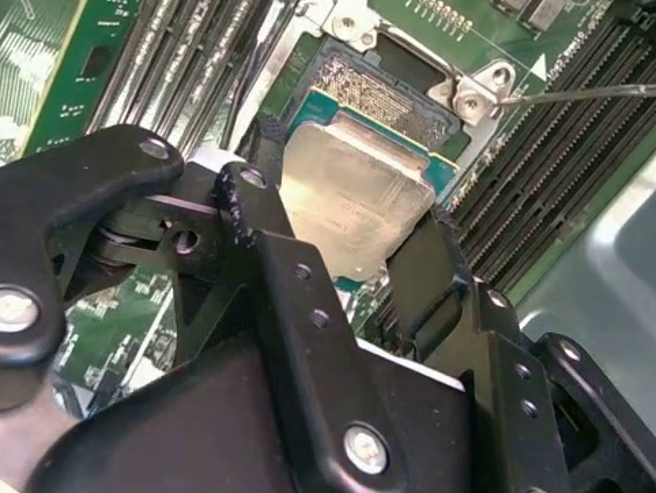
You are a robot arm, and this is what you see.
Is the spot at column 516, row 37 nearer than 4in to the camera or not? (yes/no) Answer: no
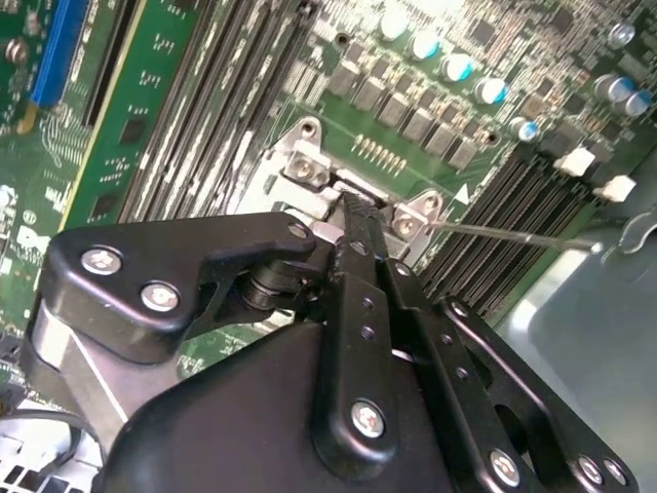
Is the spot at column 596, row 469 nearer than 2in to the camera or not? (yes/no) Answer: no
